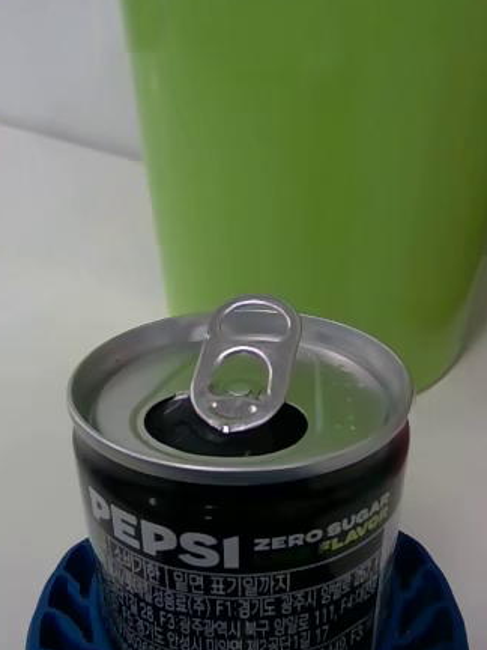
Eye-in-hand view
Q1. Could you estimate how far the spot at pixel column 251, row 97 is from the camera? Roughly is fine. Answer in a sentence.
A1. The spot at pixel column 251, row 97 has a depth from the camera of 18 centimeters.

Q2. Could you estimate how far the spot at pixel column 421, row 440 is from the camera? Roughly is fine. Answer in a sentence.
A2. The spot at pixel column 421, row 440 has a depth from the camera of 24 centimeters.

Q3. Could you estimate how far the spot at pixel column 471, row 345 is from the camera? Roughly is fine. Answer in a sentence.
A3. The spot at pixel column 471, row 345 has a depth from the camera of 28 centimeters.

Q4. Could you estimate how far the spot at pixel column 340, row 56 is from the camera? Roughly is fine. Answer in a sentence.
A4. The spot at pixel column 340, row 56 has a depth from the camera of 17 centimeters.

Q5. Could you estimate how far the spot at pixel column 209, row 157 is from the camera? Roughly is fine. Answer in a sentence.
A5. The spot at pixel column 209, row 157 has a depth from the camera of 20 centimeters.

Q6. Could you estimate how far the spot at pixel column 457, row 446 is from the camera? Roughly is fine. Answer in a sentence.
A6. The spot at pixel column 457, row 446 has a depth from the camera of 23 centimeters.

